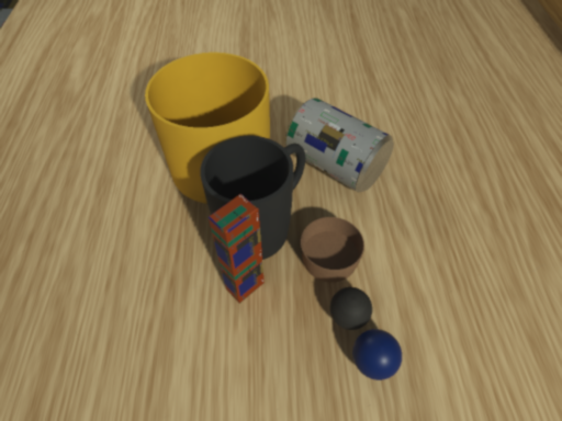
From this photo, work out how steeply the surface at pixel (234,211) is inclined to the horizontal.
Approx. 0 degrees.

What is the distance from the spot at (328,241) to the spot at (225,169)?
Approx. 13.5 centimetres.

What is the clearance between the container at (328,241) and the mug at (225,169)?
Approx. 1.7 centimetres.

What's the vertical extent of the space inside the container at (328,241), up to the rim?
Approx. 2.3 centimetres.

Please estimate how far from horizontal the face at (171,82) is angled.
Approx. 89 degrees.

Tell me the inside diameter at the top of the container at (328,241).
Approx. 6.3 centimetres.

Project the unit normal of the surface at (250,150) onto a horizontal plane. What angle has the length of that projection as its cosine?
Approx. 0 degrees.

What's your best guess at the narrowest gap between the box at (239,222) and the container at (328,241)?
Approx. 4.4 centimetres.

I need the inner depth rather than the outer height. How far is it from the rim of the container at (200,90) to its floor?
Approx. 11.3 centimetres.

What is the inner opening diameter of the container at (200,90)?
Approx. 12.2 centimetres.

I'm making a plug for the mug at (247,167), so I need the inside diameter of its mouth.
Approx. 7.8 centimetres.

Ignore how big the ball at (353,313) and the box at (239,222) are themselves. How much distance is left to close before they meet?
Approx. 7.1 centimetres.

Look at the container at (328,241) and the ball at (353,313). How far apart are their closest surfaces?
Approx. 1.6 centimetres.

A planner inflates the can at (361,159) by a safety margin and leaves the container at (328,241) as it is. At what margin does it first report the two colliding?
Approx. 4.8 centimetres.

